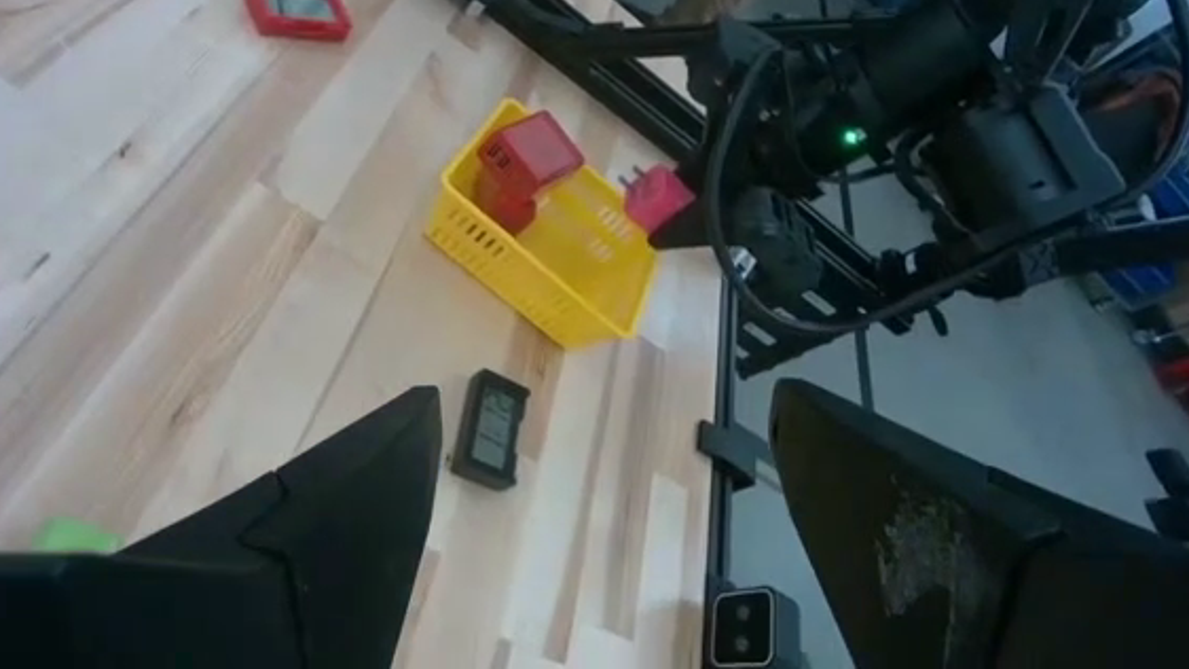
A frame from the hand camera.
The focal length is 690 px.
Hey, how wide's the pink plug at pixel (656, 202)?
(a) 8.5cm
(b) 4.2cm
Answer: (b) 4.2cm
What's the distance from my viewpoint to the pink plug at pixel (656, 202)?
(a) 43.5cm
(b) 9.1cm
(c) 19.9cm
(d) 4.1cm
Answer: (a) 43.5cm
